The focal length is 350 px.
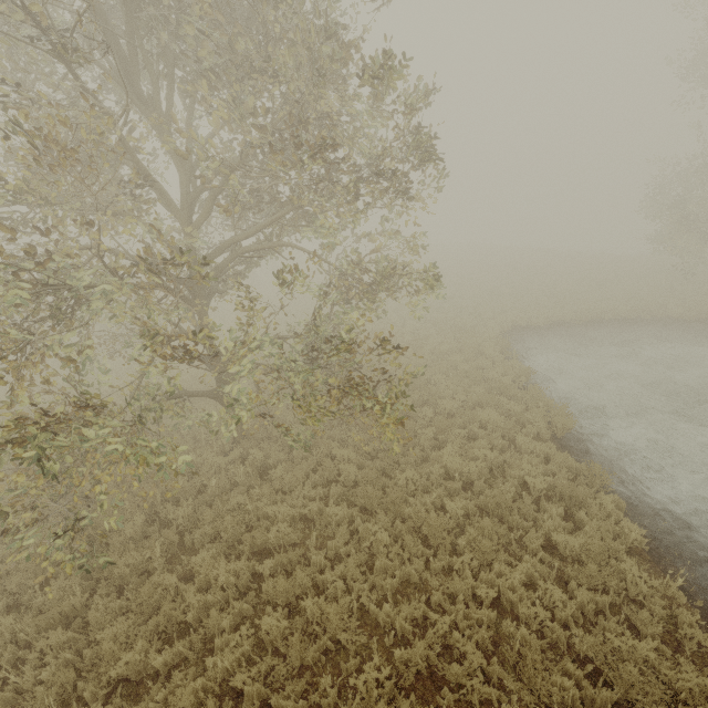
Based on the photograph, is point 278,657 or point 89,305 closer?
point 278,657

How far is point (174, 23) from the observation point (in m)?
6.30

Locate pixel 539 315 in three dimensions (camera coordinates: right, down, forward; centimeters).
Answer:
(1035, -213, 1977)

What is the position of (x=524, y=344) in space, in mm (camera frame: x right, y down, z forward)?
(8095, -445, 16766)

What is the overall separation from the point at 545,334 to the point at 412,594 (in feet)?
49.5

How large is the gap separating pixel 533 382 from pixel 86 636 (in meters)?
14.1

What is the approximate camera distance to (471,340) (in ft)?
52.5

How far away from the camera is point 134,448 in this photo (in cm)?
472

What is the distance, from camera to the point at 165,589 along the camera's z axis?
6.90 metres

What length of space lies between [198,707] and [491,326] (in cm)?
1732

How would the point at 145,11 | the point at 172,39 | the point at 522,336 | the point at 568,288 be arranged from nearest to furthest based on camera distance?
the point at 145,11
the point at 172,39
the point at 522,336
the point at 568,288

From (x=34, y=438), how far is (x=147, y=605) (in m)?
3.93

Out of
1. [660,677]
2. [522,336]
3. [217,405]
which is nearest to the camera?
[660,677]

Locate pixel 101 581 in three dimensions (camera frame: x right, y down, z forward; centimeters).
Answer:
(-469, 422, 657)

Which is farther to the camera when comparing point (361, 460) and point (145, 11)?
point (361, 460)

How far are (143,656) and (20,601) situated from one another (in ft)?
11.3

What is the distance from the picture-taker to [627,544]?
22.3 feet

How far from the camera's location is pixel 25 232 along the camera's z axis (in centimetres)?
795

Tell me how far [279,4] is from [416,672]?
35.6 feet

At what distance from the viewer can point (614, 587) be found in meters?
6.11

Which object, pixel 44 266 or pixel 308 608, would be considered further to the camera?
pixel 308 608

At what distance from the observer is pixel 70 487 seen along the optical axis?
6660mm

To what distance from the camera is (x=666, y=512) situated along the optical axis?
25.4ft
